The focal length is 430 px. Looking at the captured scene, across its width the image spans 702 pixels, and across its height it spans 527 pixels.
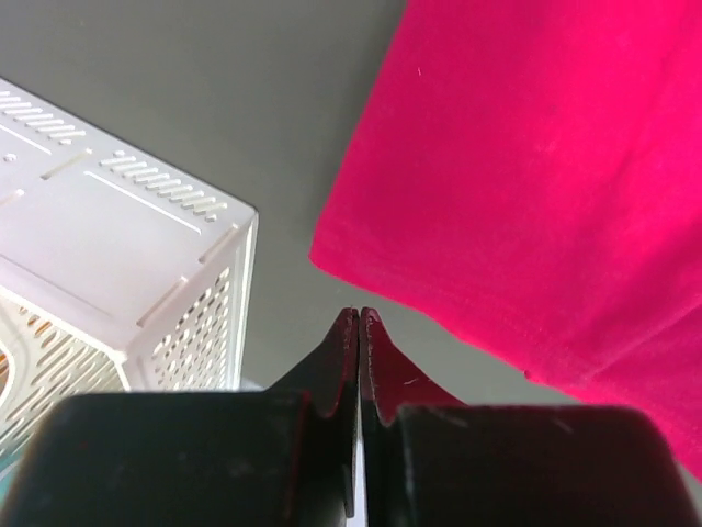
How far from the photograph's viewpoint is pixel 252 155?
0.18m

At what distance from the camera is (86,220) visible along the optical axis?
176 mm

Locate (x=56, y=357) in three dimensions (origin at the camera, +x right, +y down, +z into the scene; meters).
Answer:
(-0.179, 0.055, 0.253)

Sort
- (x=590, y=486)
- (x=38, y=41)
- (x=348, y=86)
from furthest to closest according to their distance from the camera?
(x=38, y=41) → (x=348, y=86) → (x=590, y=486)

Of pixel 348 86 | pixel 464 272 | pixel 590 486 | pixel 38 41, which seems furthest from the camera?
pixel 38 41

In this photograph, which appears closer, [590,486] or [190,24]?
[590,486]

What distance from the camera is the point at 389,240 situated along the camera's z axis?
16.6 centimetres

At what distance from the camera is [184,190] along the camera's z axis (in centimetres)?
20.0

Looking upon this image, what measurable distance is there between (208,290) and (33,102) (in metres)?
0.13

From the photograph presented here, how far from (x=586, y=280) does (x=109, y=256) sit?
0.18 m

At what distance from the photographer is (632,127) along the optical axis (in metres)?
0.11

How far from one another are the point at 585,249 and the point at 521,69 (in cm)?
6.2

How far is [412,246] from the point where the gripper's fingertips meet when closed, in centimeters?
3.6

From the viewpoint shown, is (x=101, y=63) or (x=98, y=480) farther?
(x=101, y=63)

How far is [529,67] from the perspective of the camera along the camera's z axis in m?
0.11

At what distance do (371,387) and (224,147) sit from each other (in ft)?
0.46

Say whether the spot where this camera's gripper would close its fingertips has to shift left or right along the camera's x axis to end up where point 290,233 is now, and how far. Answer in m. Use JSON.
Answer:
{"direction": "left", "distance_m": 0.033}

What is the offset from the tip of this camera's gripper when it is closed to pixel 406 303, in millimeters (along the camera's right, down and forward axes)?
(21, -2, 40)

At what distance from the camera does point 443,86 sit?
0.397 feet

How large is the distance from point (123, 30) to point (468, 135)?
0.14 meters

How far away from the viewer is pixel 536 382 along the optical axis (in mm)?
195

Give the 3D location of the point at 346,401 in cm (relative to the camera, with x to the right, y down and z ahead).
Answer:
(-0.2, 2.4, 7.4)

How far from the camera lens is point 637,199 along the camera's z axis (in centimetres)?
12.1

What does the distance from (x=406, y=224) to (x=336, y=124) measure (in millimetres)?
44

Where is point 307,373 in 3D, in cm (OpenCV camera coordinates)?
(-1.0, 2.3, 8.9)

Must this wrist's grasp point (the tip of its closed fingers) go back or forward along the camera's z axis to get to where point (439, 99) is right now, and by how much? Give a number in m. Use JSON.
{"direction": "back", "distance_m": 0.025}

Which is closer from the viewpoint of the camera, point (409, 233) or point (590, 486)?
point (590, 486)
